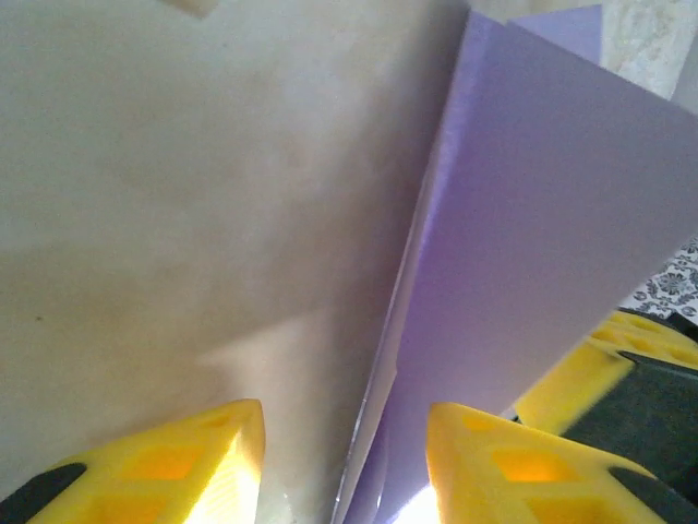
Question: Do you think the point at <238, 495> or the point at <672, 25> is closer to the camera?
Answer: The point at <238, 495> is in front.

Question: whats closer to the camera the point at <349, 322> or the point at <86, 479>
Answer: The point at <86, 479> is closer to the camera.

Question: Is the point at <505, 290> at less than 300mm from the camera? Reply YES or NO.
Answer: YES

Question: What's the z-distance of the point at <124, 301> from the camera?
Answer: 70mm.

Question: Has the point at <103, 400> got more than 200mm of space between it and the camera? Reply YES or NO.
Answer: NO

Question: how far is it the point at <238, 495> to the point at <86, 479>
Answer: approx 25mm

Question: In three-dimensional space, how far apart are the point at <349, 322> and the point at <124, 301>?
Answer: About 66mm, straight-line.

